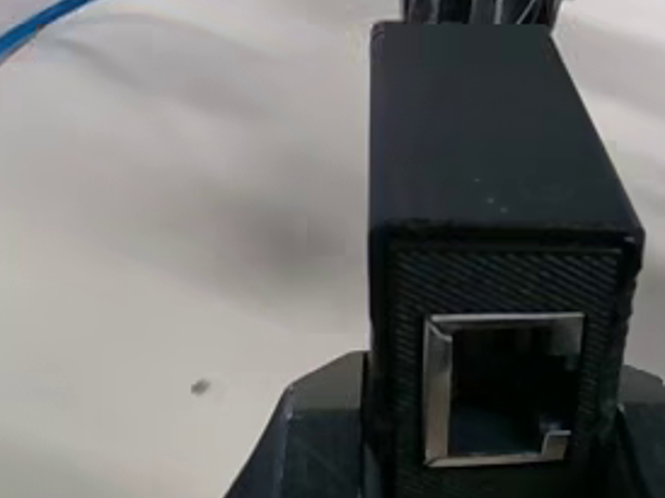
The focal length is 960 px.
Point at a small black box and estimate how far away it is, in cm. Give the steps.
Location: (506, 235)
Endpoints: (371, 372), (617, 374)
Span in the image = √((617 − 371)² + (374 − 372)²) = 246 px
Actual span ≈ 1.9 cm
Distance from the camera = focal length × actual span / span in the image = 960 × 1.9 / 246 = 7.4 cm
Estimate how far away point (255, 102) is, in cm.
35.3
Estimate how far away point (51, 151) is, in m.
0.311
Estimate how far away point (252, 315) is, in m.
0.275
